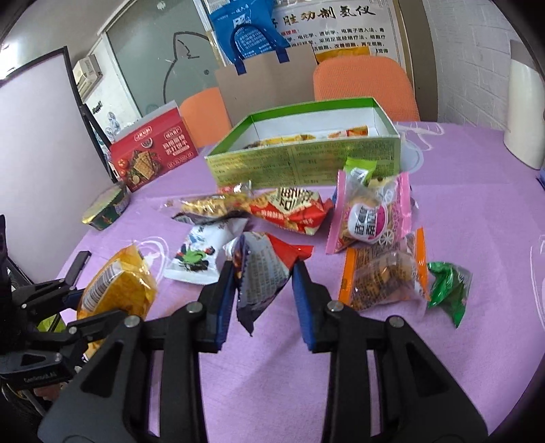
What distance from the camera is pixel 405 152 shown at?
277 millimetres

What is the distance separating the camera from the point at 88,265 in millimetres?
320

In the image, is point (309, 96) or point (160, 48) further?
point (160, 48)

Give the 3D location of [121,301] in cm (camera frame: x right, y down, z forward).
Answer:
(-10.4, 6.4, 11.9)

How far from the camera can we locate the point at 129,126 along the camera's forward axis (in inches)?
19.31

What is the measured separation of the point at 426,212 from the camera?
0.19m

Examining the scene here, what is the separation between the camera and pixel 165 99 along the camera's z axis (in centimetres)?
118.5

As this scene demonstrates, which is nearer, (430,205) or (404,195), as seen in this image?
(404,195)

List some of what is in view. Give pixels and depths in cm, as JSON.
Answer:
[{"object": "red packet", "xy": [290, 211], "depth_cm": 20.1}, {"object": "pink packet", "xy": [371, 215], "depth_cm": 15.8}, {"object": "open green box", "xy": [303, 164], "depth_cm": 26.4}, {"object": "white packet", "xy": [196, 256], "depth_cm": 20.7}, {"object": "orange packet", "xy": [385, 269], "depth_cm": 12.5}]

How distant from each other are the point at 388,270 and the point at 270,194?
13.7 centimetres

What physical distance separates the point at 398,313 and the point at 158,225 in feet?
1.19

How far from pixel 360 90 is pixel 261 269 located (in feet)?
2.27

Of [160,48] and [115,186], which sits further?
[160,48]

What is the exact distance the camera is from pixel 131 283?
4.84 inches

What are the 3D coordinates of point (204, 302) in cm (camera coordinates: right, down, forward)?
(-2.5, 3.8, 8.2)

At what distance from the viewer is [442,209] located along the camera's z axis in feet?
0.58

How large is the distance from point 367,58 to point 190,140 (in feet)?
2.06

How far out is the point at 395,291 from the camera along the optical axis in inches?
4.83
